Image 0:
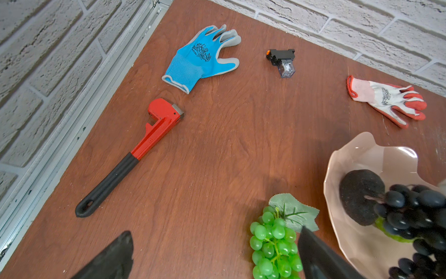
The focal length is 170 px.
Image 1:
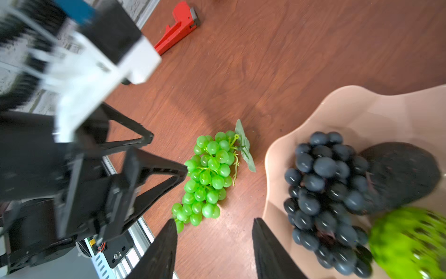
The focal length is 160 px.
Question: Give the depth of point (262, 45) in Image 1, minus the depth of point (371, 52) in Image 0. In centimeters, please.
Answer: -22.5 cm

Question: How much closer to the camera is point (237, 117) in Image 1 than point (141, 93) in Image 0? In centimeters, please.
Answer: 6.5 cm

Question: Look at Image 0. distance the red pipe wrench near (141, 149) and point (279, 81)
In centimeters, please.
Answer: 35.0 cm

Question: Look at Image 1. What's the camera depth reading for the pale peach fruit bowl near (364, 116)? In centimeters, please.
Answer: 18.6 cm

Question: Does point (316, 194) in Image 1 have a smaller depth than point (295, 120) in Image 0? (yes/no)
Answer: yes

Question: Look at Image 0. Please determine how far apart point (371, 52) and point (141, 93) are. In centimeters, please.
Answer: 63.4 cm

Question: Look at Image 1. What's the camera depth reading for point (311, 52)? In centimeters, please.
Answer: 24.9 cm

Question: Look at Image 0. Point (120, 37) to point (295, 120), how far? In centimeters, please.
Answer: 47.1 cm

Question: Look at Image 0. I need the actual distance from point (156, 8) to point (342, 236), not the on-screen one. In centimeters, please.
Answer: 66.5 cm

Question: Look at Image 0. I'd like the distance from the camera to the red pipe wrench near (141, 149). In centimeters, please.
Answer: 28.8 cm

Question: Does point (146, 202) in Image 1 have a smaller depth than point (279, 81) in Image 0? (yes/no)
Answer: yes

